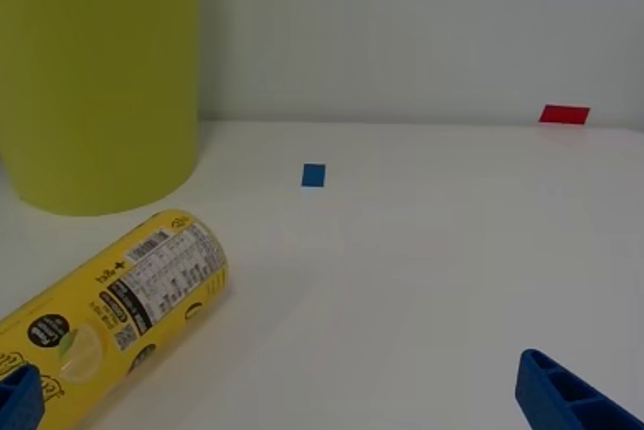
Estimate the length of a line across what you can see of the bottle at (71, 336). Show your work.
Real span ≈ 6.0 cm
Opposite edges: (39, 294), (111, 387)
Span in pixels = √((111 - 39)² + (387 - 294)²) = 118 px
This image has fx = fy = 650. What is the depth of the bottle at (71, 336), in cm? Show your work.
Depth = focal length · real span / span in pixels = 650 · 6.0 / 118 = 33.1 cm
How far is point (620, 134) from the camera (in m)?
0.63
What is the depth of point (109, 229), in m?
0.49
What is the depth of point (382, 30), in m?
0.60
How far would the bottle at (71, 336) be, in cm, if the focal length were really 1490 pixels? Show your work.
Depth = focal length · real span / span in pixels = 1490 · 6.0 / 118 = 75.8 cm
